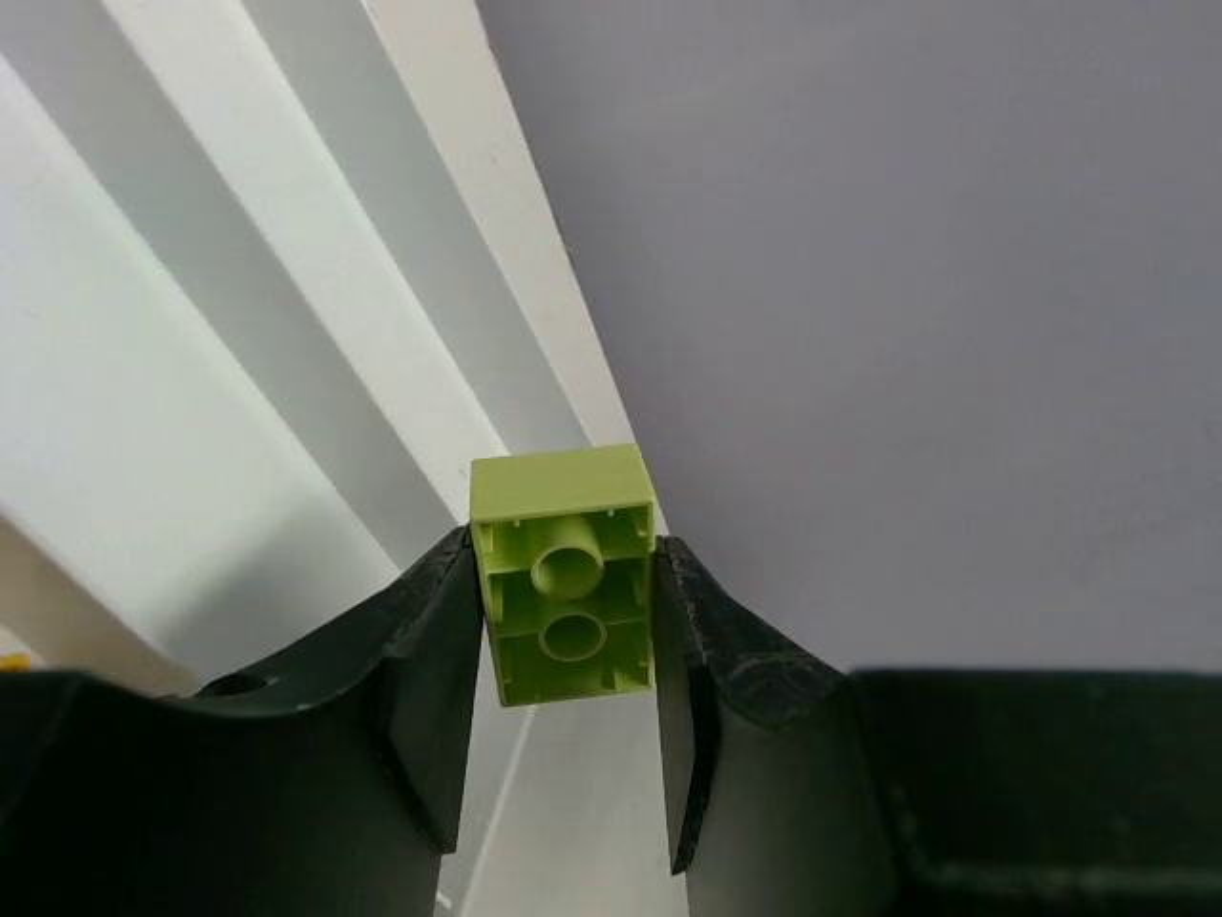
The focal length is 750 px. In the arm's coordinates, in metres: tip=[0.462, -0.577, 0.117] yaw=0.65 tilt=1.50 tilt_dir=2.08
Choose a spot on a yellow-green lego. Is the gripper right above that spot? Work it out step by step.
Yellow-green lego: at (562, 520)
Spot straight below the gripper: (258, 611)
Offset right in the image ~ -0.015 m, ignoring height (the point only appears right of the landing spot because of the viewpoint)
Offset up in the image ~ -0.002 m
Image right, in the arm's axes = (cos(yaw), sin(yaw)) = (cos(0.65), sin(0.65)) = (0.796, 0.605)
Image up, in the arm's axes = (-sin(yaw), cos(yaw)) = (-0.605, 0.796)
Move = offset right * image right + offset up * image up = -0.015 * (0.796, 0.605) + (-0.002) * (-0.605, 0.796) = (-0.011, -0.011) m
Target = tip + move = (0.462, -0.577) + (-0.011, -0.011) = (0.451, -0.588) m
Length of the move = sqrt((-0.011)**2 + (-0.011)**2) = 0.016 m
Lined up (within 0.02 m)? 0.016 < 0.02, so yes
